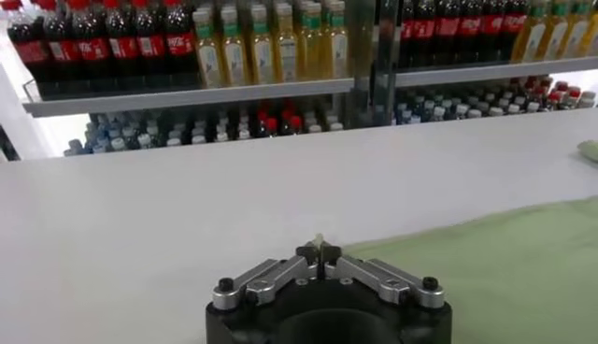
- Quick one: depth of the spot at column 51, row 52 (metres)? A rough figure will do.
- The depth is 0.77 metres.
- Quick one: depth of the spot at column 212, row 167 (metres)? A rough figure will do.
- The depth is 0.34 metres.
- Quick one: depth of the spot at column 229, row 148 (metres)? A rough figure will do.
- The depth is 0.38 metres.
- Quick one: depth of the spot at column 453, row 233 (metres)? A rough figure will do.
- The depth is 0.25 metres.
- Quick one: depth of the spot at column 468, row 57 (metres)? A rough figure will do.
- The depth is 0.96 metres.
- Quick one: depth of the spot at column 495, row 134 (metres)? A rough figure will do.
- The depth is 0.39 metres.
